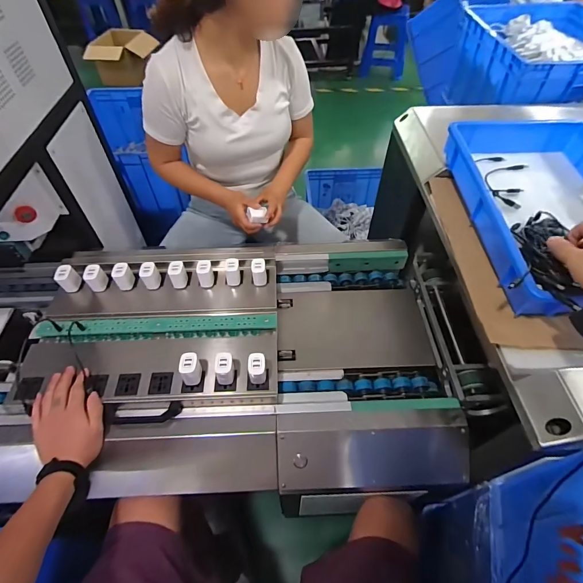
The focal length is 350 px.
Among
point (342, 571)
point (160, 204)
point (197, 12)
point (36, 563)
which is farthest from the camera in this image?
point (160, 204)

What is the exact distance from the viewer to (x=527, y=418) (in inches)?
18.25

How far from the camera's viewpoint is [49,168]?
0.79 meters

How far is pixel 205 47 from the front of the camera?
0.72 metres

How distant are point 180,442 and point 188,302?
0.30m

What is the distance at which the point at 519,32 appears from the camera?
3.802 feet

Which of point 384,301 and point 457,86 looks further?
point 457,86

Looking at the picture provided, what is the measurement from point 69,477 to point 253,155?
799 mm

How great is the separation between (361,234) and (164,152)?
1.07 m

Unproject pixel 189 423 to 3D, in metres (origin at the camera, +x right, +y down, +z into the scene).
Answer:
(-0.187, 0.242, 0.635)

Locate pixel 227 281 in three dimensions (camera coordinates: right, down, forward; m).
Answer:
(-0.140, -0.022, 0.753)

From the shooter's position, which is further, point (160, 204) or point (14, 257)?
point (160, 204)

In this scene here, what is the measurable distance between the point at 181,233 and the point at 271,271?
1.376 feet

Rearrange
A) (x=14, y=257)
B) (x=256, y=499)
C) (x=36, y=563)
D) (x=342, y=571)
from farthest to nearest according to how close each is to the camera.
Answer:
(x=256, y=499), (x=14, y=257), (x=342, y=571), (x=36, y=563)

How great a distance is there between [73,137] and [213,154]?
356mm

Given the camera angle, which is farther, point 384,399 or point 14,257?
point 14,257

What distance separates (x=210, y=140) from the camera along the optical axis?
832 mm

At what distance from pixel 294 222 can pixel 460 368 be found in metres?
0.62

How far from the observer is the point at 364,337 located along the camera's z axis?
0.85m

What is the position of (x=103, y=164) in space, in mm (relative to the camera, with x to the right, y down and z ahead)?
(-552, -372, 1012)

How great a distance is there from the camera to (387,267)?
0.87 metres

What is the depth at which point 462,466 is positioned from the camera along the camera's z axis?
0.61 m

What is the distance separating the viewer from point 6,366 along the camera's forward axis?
722mm
